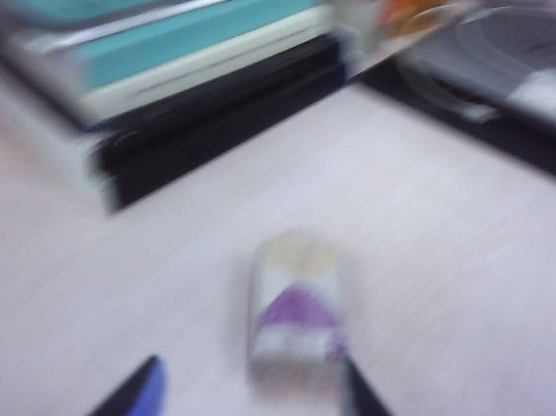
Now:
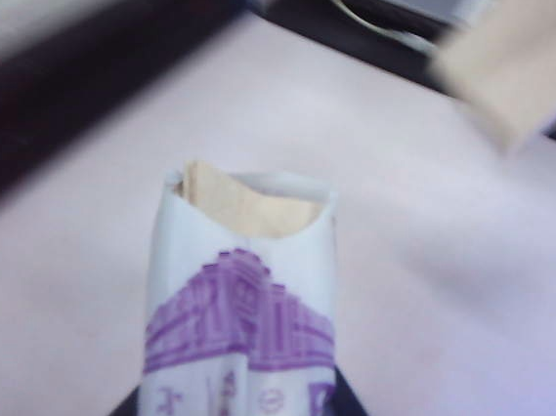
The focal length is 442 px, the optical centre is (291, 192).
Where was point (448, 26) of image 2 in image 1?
[512, 99]
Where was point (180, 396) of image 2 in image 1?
moved
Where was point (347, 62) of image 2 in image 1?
[427, 118]
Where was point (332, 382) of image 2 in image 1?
on the gripper
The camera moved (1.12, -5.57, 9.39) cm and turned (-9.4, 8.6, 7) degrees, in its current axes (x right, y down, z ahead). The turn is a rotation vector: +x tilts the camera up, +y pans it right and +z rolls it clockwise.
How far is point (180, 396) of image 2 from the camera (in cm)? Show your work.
In image 1: it moved, so can't triangulate
Depth ~ 7.7 cm
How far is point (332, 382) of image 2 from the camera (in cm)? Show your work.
In image 1: it moves with the camera, so can't triangulate
Depth ~ 8.8 cm
